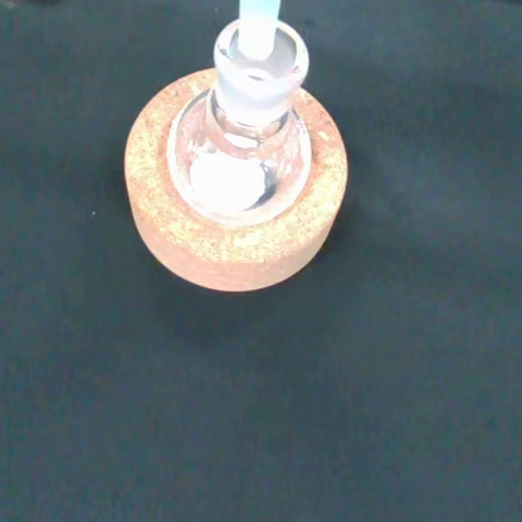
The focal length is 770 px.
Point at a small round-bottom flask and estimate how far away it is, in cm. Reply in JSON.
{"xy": [238, 147], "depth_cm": 24.6}
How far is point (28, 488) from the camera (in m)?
0.248
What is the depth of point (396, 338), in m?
0.279
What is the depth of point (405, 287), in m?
0.287
